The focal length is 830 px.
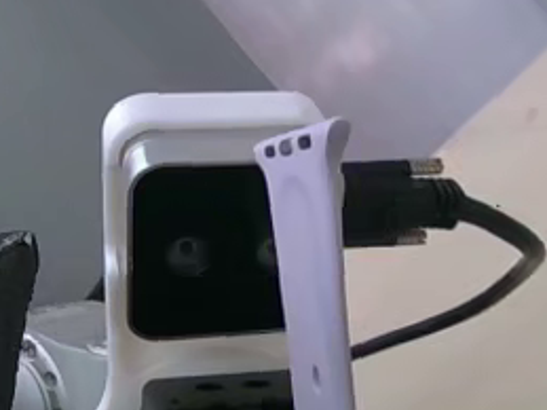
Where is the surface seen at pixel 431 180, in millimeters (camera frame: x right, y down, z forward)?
(33, -5, 177)

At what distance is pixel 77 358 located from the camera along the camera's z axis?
0.829 ft

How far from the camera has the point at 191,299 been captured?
0.546 ft

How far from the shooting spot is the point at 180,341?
17.1cm

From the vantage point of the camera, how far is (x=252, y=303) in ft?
0.55

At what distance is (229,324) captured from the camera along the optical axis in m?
0.17

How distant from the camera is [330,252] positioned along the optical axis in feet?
0.33

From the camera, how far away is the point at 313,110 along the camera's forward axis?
0.17m

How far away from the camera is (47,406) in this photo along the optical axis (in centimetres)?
25.0

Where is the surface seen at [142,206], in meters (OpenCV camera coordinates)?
(-0.025, 0.000, 0.160)

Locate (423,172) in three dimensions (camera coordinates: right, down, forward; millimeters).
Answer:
(31, -7, 176)

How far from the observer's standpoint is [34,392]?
252 millimetres
